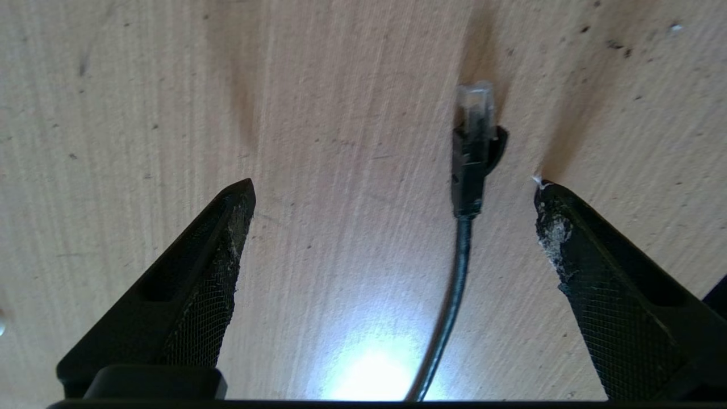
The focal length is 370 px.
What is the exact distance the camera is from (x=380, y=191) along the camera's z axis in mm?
132

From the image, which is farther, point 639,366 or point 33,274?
point 33,274

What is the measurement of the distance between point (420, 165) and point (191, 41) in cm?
8.5

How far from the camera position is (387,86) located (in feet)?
0.374

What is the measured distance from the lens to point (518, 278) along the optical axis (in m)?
0.142

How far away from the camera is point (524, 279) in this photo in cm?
14.2

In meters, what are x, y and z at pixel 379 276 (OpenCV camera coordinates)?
(0.006, 0.027, 0.151)

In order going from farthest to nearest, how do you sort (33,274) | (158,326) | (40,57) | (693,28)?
(33,274) > (40,57) > (693,28) > (158,326)

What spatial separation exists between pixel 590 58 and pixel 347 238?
0.319ft

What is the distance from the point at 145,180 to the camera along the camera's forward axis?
144mm

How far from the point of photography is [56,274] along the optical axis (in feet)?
0.577

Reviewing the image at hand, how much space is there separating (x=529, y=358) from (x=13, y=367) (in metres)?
0.292

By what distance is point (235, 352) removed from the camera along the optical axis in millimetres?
184

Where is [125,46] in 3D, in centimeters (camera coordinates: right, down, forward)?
(-7.9, -5.5, 12.0)

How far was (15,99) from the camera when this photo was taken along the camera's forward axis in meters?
0.135

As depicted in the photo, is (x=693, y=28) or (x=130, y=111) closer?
(x=693, y=28)
